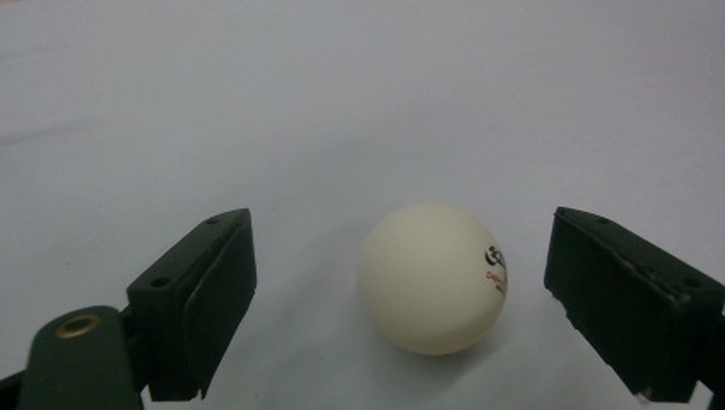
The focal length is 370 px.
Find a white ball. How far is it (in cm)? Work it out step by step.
Position in the image: (431, 263)
Edge pixels: (432, 204), (432, 354)
Size in the image = 354 - 204 = 150 px
Actual size ≈ 3.8 cm
Depth = focal length · actual size / size in the image = 370 · 3.8 / 150 = 9.4 cm
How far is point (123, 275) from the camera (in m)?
0.120
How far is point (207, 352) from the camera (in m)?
0.070
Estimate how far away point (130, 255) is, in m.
0.125
